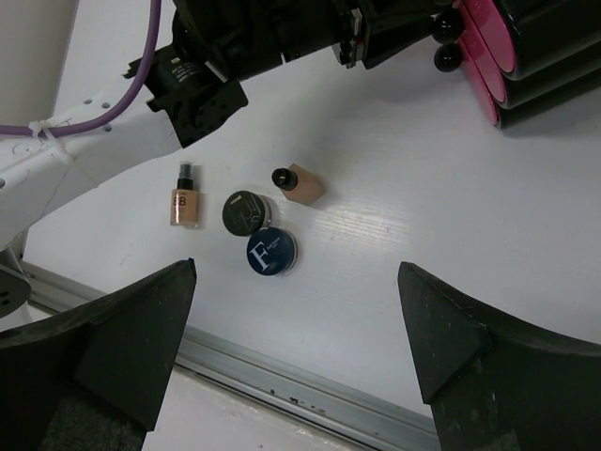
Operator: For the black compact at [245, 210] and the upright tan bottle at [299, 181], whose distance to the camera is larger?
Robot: the black compact
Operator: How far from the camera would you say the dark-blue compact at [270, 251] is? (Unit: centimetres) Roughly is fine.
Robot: 47 centimetres
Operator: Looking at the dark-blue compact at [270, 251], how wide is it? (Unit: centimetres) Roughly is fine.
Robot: 7 centimetres
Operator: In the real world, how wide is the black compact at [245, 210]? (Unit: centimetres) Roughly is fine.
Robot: 7 centimetres
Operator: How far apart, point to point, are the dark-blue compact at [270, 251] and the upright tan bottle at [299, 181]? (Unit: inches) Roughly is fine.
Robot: 4 inches
